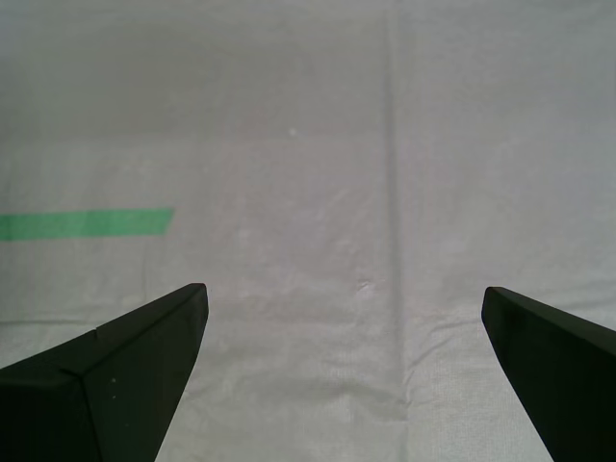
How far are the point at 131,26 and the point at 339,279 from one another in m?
0.239

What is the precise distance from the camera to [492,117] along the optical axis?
0.271 metres

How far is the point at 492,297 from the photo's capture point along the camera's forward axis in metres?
0.102

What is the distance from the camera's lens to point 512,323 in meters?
0.092

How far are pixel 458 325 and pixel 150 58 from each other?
0.299 m

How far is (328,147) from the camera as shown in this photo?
270 mm

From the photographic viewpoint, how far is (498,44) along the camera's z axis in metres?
0.271

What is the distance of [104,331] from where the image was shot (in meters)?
0.071

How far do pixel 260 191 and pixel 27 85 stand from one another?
0.185 meters

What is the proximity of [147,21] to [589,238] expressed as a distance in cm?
36.4

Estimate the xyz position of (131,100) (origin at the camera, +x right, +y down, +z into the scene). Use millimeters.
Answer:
(-133, -96, 267)

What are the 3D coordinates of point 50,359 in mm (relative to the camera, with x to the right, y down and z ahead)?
(-44, 21, 61)

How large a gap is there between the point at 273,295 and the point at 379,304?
0.078 metres

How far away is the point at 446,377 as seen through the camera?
272 millimetres

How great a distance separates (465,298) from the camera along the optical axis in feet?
0.894

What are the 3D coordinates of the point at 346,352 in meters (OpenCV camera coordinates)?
(0.023, 0.088, 0.271)

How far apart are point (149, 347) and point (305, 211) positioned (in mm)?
201

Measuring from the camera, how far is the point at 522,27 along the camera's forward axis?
27.1 cm
